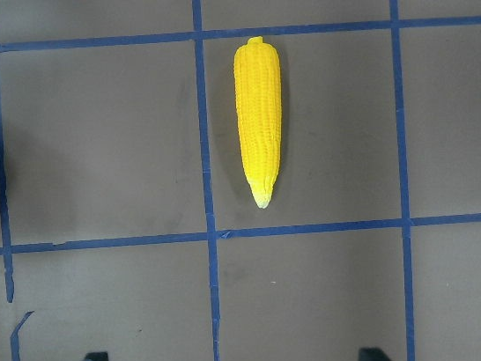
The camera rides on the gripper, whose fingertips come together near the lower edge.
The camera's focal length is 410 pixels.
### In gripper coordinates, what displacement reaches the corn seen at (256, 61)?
1.8 in to the right, 7.5 in up, 11.9 in forward

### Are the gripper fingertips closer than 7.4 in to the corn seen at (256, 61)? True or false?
false

